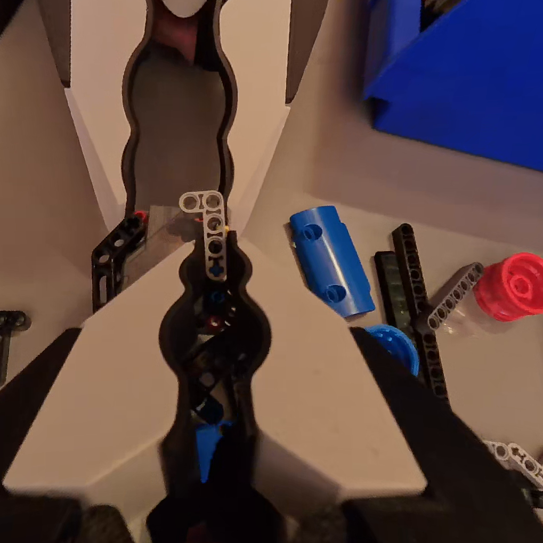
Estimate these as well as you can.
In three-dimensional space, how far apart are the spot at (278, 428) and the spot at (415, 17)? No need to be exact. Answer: about 0.22 m
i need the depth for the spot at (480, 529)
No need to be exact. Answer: about 0.06 m
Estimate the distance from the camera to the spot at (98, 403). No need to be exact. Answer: about 0.07 m
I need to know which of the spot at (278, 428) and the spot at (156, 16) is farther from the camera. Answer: the spot at (156, 16)
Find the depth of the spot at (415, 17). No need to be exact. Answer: about 0.22 m
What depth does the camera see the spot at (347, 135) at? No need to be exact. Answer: about 0.25 m
